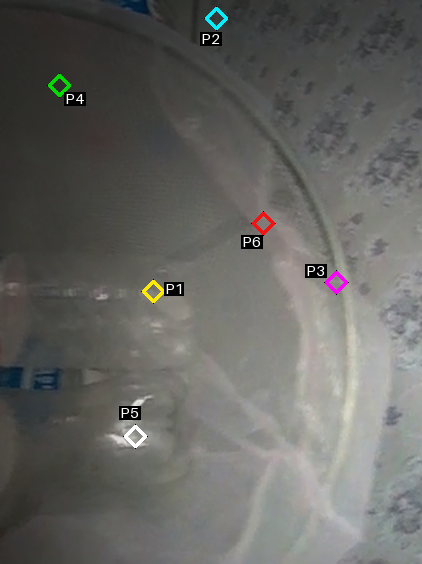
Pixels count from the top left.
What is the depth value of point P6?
32.5 centimetres
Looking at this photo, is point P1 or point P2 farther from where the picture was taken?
Point P2
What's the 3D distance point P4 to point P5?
18.8 centimetres
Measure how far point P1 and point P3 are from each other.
12.3 centimetres
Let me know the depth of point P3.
31.4 centimetres
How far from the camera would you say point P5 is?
35.0 centimetres
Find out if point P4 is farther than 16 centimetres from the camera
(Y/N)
Y
